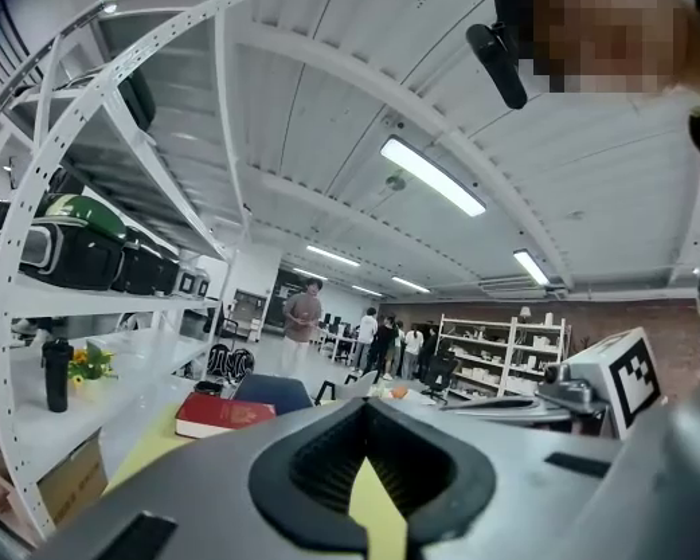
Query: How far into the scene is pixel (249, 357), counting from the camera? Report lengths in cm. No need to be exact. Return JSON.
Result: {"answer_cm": 255}
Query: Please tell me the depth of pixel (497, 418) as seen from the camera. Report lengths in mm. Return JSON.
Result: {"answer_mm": 105}
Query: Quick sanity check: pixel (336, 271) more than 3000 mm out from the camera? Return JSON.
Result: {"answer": true}
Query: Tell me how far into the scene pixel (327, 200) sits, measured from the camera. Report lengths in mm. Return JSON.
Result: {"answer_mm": 3060}
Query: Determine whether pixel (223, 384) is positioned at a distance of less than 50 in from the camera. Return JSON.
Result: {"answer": false}
